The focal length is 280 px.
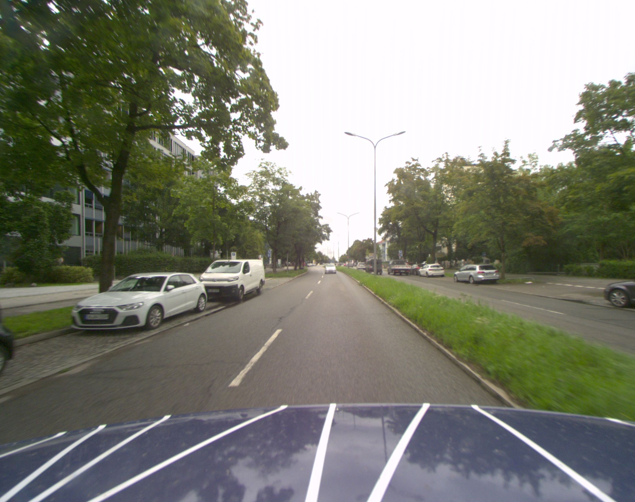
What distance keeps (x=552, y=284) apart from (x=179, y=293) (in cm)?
2121

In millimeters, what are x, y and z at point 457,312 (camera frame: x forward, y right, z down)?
(6595, 3501, 1541)

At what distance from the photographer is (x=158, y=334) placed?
721 cm

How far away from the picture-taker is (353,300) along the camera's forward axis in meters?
11.7

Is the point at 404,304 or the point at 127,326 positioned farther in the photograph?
the point at 404,304

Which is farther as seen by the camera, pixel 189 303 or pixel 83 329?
pixel 189 303

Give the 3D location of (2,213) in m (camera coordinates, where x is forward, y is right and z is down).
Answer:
(18.35, -19.27, -2.27)

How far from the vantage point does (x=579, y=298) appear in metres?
11.7

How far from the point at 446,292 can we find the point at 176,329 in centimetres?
1292

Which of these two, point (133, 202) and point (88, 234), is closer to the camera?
point (133, 202)

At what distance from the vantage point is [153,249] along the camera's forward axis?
37046mm

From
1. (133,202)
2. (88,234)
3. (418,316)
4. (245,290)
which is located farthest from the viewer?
(88,234)

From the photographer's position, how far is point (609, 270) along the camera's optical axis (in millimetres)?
18680

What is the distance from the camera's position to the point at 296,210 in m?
31.8

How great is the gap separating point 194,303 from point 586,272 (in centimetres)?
2800

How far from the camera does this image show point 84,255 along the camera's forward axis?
102 ft

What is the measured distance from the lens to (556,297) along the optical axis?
40.2 ft

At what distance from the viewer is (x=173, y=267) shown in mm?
31443

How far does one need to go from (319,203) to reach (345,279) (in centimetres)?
2626

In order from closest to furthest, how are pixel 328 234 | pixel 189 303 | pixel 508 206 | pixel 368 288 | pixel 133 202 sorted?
pixel 189 303 → pixel 133 202 → pixel 368 288 → pixel 508 206 → pixel 328 234

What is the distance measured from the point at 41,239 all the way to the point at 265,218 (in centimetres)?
2022

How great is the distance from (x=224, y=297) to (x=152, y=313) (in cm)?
498

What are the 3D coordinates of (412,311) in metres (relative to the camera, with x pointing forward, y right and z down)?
(7.05, 2.53, 1.59)
